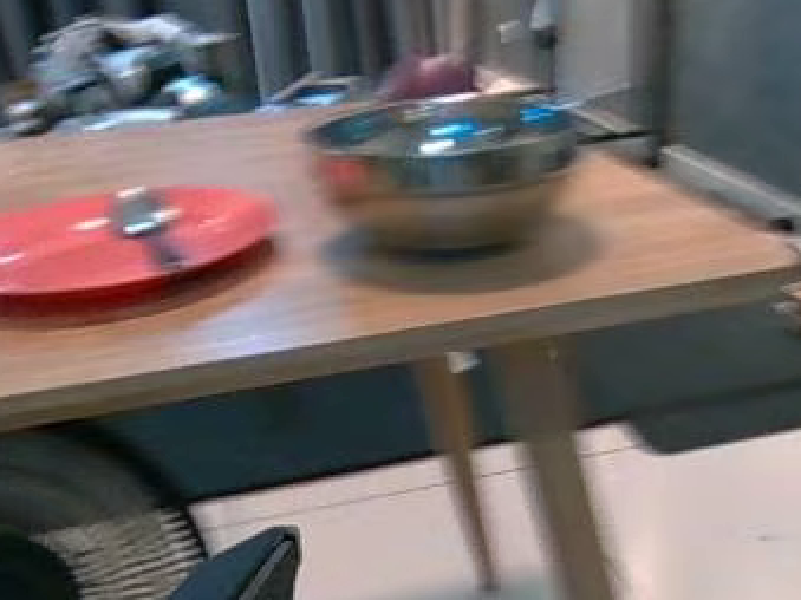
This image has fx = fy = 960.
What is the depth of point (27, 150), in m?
0.869
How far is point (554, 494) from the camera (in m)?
0.654
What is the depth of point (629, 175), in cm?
68.0
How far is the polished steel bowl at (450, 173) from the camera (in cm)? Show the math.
Physical span ≈ 13.4 cm
Edges: (325, 187), (569, 161)
Span in the image = √((569 - 325)² + (187 - 161)²) = 245 px
Depth = focal length × physical span / span in the image = 960 × 13.4 / 245 = 52.5 cm
